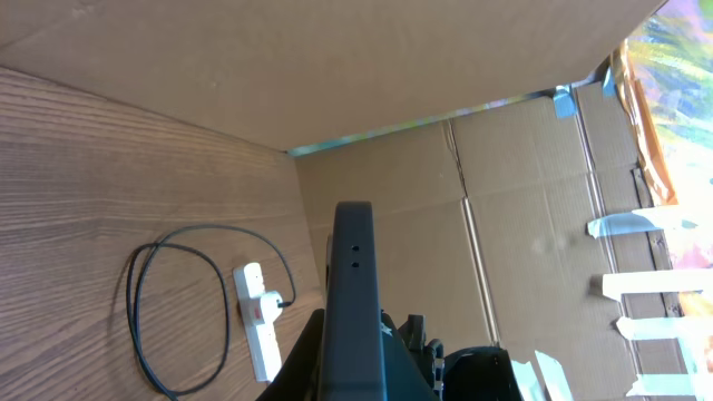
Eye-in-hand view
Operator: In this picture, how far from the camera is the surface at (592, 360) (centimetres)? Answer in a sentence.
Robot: In camera coordinates, the surface at (592, 360) has a depth of 86.8 centimetres.
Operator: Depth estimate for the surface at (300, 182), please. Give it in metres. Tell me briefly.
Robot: The surface at (300, 182) is at a depth of 1.036 metres.
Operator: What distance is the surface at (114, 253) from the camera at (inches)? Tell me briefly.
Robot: The depth of the surface at (114, 253) is 16.5 inches.
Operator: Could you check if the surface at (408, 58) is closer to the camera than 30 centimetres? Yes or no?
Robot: No.
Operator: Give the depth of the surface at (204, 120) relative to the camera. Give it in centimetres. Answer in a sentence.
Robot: The distance from the camera to the surface at (204, 120) is 61.7 centimetres.
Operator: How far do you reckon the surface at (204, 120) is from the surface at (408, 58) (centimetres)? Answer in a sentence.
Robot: A straight line from the surface at (204, 120) to the surface at (408, 58) would be 35.5 centimetres long.
